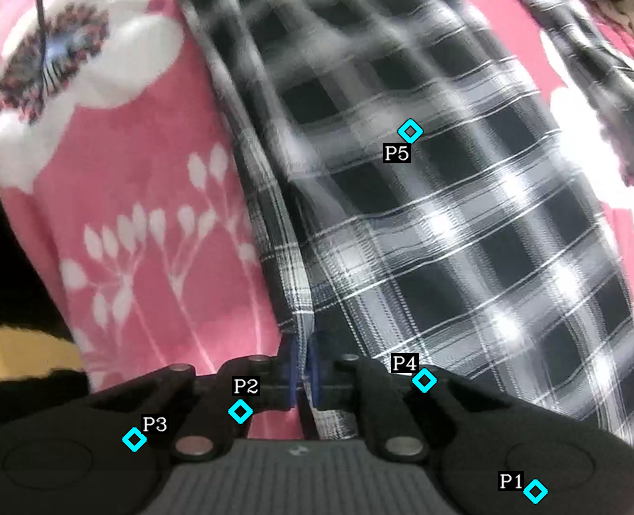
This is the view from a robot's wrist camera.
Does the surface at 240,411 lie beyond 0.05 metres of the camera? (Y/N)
Y
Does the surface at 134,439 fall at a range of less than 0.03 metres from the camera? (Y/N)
N
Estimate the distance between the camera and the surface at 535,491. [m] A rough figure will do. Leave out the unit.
0.04
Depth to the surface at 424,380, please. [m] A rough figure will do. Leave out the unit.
0.08
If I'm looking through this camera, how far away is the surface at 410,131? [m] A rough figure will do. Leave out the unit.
0.19
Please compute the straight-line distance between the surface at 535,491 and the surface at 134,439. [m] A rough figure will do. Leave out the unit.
0.07
